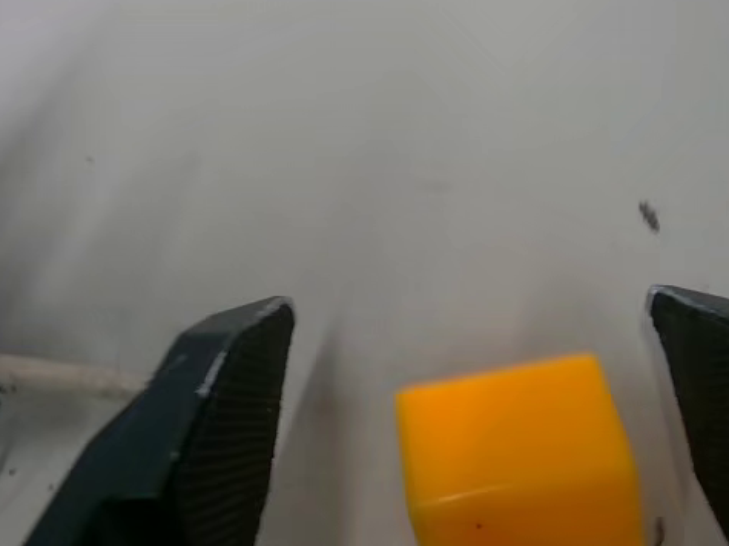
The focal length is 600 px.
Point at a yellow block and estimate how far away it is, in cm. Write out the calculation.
Position in the image: (521, 467)
Opposite edges: (407, 500), (633, 456)
Size in pixels = sqrt((633 - 407)^2 + (500 - 456)^2) = 230 px
Real size ≈ 3.2 cm
Distance from the camera = focal length * real size / size in pixels = 600 * 3.2 / 230 = 8.3 cm
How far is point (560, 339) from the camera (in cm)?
11.5
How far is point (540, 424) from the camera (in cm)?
8.6
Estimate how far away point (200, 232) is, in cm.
15.4
